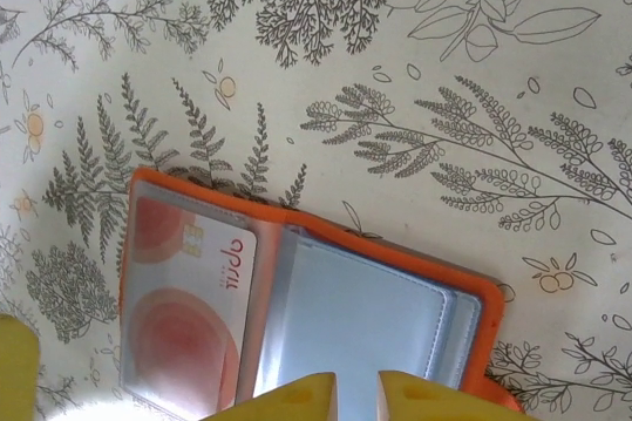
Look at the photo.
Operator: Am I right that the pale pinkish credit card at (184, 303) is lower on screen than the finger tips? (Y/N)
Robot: N.
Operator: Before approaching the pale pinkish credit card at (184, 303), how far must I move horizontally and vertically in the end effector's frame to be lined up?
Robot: 6.5 centimeters to the left / 3.3 centimeters down.
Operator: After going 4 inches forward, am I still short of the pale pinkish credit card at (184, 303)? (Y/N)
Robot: N.
